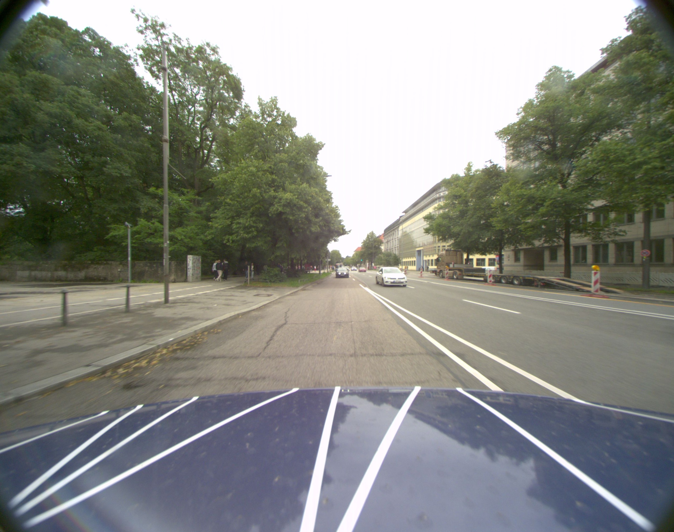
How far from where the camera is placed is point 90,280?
16.3 metres

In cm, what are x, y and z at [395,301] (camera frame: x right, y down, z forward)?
(255, 145, 1050)

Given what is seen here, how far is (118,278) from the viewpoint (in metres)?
16.4

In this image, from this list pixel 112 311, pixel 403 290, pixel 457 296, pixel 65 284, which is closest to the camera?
pixel 112 311

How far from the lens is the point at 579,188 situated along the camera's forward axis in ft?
60.0

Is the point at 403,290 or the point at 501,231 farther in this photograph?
the point at 501,231

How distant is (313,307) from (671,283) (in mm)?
9175

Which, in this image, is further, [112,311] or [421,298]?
[421,298]

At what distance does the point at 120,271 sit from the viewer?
53.6 feet

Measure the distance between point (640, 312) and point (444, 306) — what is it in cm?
477

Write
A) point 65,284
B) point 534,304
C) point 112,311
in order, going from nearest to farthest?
point 112,311, point 534,304, point 65,284

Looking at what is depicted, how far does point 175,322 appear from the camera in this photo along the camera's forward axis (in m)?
6.62

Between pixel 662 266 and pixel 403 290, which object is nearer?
pixel 403 290

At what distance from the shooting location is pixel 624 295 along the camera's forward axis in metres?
5.39

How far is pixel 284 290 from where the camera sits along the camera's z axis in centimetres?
1555

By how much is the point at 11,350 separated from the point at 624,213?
37.3 metres

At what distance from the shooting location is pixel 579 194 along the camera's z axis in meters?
15.7

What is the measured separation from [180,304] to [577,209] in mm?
25309

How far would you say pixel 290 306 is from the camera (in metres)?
9.76

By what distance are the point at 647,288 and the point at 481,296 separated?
6660 mm

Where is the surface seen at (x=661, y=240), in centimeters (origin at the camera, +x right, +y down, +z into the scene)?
(3100, -274, 2269)

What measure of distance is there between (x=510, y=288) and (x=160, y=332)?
719 inches

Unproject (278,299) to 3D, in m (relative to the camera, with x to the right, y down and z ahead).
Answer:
(-2.88, 1.48, 11.33)
